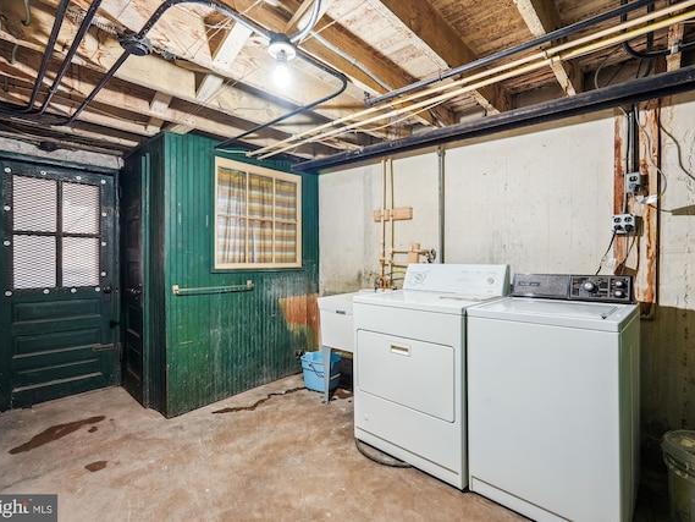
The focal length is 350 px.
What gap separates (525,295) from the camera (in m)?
2.23

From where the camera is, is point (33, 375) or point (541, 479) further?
point (33, 375)

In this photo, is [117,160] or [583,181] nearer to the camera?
[583,181]

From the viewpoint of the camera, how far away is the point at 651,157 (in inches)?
78.9

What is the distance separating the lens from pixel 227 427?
269cm

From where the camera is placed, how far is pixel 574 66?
2.13 m

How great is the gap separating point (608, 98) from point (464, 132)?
2.82 ft

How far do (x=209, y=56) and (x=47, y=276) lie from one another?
2660 mm

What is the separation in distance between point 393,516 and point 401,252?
2.00 metres

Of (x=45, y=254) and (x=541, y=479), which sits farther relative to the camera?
(x=45, y=254)

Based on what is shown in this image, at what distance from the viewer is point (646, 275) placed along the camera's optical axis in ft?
6.66

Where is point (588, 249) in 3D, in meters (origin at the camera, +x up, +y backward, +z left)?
(0.07, -2.23, -1.57)

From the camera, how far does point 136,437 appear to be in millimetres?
2579

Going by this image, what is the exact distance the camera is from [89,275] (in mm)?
3484

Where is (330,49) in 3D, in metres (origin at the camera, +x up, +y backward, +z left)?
(1.07, -1.80, 0.08)

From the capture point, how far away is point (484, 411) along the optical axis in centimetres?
181

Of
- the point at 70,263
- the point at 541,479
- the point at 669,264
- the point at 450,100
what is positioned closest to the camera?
the point at 541,479

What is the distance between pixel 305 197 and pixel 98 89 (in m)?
2.08

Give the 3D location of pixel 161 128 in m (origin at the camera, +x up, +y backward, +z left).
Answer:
(1.06, -2.92, 1.49)

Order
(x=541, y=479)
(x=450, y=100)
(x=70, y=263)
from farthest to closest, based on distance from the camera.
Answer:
(x=70, y=263) > (x=450, y=100) > (x=541, y=479)

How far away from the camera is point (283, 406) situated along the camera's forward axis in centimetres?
303

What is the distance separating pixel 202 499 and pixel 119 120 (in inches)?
103

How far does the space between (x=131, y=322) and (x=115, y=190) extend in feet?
4.33
